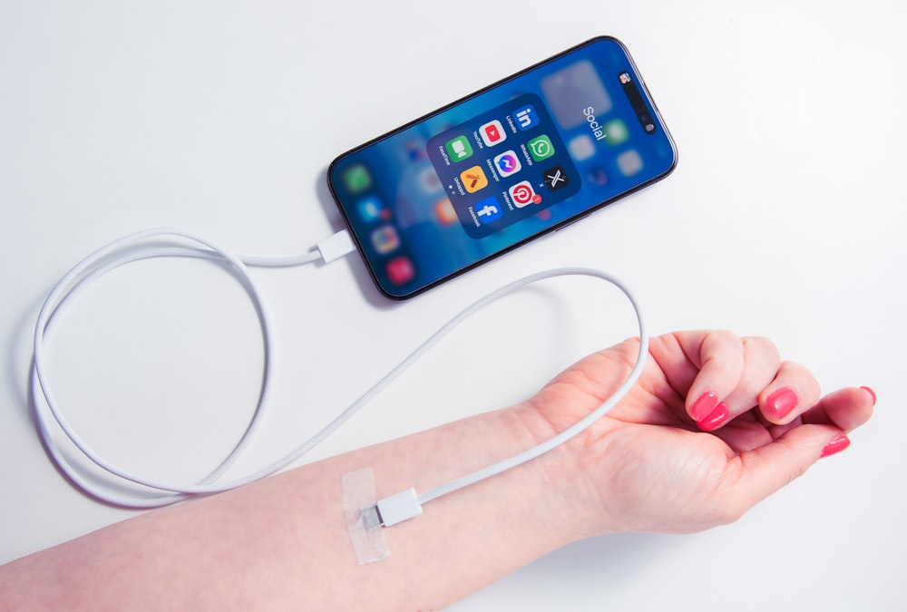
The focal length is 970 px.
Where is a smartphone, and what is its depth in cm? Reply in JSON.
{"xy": [502, 167], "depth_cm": 44.3}
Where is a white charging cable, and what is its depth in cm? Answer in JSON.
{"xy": [240, 268], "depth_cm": 42.6}
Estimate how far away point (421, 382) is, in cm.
43.7
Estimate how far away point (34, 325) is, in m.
0.424
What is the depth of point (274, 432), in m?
0.428
